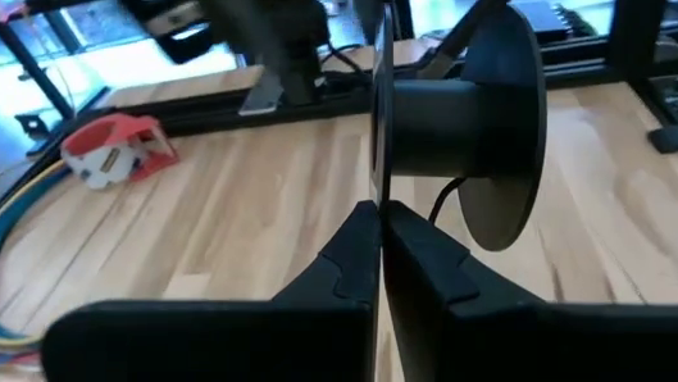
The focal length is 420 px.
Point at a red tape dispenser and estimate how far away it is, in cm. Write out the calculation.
Location: (117, 150)
Edges: (73, 171), (161, 129)
Size in the image = √((161 - 73)² + (171 - 129)²) = 98 px
Physical size ≈ 12.0 cm
Depth = focal length · physical size / size in the image = 420 · 12.0 / 98 = 51.4 cm
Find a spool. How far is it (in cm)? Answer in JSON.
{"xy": [458, 127], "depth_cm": 12.1}
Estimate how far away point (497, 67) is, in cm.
12.3
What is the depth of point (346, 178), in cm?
43.0
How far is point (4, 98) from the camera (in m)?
3.398
